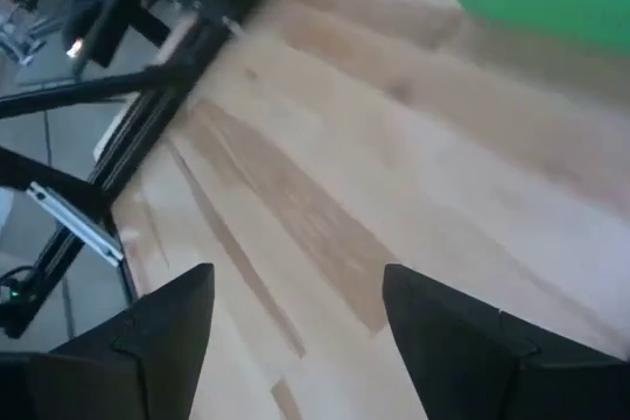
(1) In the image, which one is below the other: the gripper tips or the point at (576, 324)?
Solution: the point at (576, 324)
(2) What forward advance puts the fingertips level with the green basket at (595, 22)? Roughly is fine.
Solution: 12 cm
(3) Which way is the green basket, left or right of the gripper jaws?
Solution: right
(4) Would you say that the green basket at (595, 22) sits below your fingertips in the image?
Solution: no
